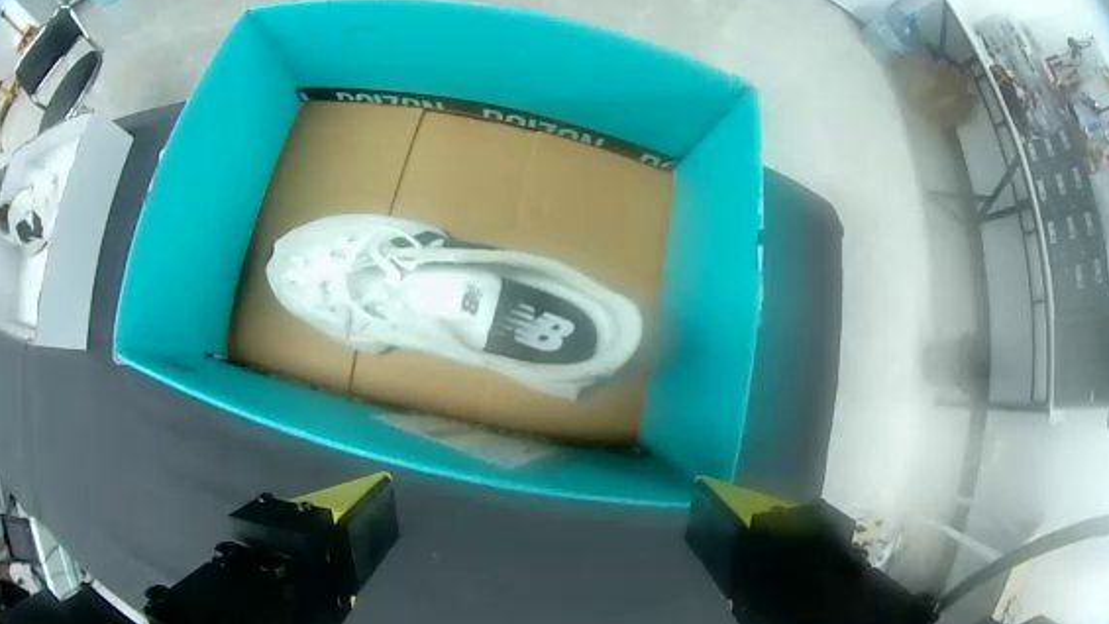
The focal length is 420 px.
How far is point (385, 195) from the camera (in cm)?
34.0
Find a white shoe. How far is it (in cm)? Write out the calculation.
Pixel: (379, 283)
Edge pixels: (441, 355), (466, 246)
Size in the image = sqrt((466 - 441)^2 + (355 - 246)^2) = 112 px
Real size: about 7.1 cm
Depth = focal length * real size / size in the image = 420 * 7.1 / 112 = 26.6 cm
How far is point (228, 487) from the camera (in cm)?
30.0
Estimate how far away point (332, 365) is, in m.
0.323
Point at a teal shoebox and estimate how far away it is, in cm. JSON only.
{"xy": [515, 61], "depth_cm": 26.6}
